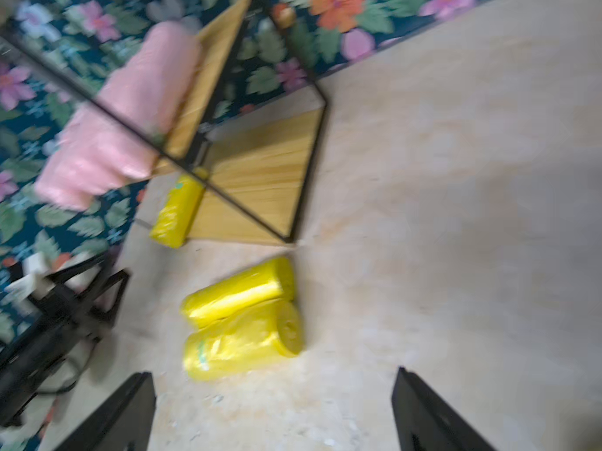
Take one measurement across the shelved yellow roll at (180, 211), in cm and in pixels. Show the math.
True span: about 5.2 cm
Endpoints: (165, 204), (194, 218)
Apparent span = sqrt((194 - 165)^2 + (218 - 204)^2) = 32 px
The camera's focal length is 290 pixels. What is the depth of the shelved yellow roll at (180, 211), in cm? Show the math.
Depth = focal length * true span / apparent span = 290 * 5.2 / 32 = 47.1 cm
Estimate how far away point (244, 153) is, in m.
0.504
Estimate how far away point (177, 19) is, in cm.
50.0
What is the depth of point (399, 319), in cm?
25.2
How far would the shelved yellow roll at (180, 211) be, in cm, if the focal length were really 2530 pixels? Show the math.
Depth = focal length * true span / apparent span = 2530 * 5.2 / 32 = 411.1 cm
